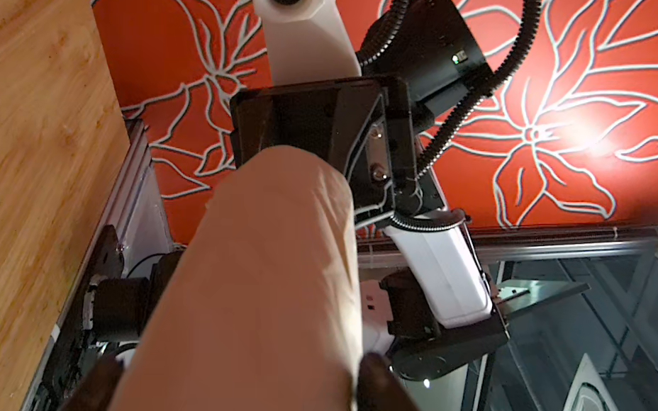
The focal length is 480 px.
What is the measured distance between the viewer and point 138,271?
2.309ft

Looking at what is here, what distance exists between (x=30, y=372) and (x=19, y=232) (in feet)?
0.382

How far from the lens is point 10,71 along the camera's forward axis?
36.8 cm

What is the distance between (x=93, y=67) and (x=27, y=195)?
210mm

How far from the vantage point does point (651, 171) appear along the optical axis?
904mm

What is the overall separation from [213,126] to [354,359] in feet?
2.320

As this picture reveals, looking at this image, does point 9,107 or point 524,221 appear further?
point 524,221

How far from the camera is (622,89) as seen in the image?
0.798m

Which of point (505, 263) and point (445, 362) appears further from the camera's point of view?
point (505, 263)

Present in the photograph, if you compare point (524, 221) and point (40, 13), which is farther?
point (524, 221)

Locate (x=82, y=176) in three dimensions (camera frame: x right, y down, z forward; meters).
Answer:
(-0.286, -0.030, 0.517)

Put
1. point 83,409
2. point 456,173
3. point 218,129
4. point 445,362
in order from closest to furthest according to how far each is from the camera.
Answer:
point 83,409, point 445,362, point 218,129, point 456,173

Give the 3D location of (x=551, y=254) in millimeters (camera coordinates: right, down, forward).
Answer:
(380, 67, 965)

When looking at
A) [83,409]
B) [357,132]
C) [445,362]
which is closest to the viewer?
[83,409]

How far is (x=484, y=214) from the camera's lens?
3.057 ft

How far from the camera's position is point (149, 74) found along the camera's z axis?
693mm

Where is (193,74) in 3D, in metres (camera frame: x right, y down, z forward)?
(-0.211, -0.192, 0.702)

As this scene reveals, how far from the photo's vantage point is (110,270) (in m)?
0.588

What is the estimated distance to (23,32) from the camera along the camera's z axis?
385 mm

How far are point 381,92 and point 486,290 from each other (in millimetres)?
292

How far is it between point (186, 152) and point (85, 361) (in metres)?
0.363

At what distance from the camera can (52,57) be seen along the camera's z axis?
442mm

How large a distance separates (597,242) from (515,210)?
0.147 m
